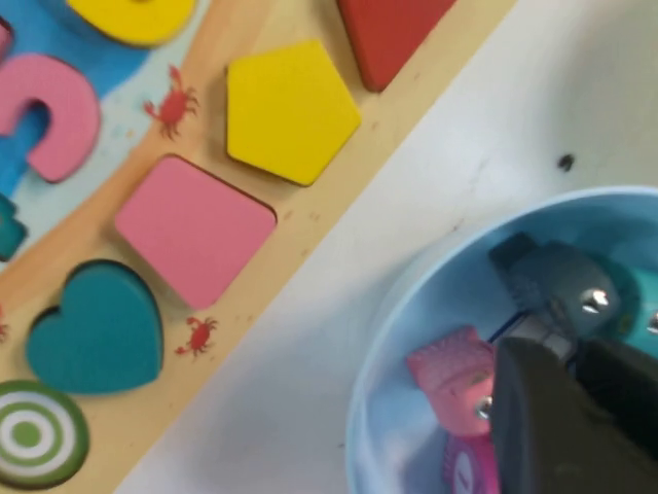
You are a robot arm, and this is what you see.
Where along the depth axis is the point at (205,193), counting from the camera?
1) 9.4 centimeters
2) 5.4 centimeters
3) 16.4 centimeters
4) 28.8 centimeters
3) 16.4 centimeters
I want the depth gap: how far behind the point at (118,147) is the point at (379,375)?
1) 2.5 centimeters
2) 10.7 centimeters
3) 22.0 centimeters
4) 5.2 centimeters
1) 2.5 centimeters
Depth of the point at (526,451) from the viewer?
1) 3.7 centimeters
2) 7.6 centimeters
2) 7.6 centimeters
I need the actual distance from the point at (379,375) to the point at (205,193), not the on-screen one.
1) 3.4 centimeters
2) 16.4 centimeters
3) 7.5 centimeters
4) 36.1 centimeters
3) 7.5 centimeters
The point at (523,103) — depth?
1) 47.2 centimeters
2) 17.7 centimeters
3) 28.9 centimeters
2) 17.7 centimeters
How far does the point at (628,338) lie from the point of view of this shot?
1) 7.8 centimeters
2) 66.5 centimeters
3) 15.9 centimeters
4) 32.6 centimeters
3) 15.9 centimeters
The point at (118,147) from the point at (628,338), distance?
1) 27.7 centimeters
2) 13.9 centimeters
2) 13.9 centimeters
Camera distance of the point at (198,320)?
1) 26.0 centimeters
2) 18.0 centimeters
2) 18.0 centimeters
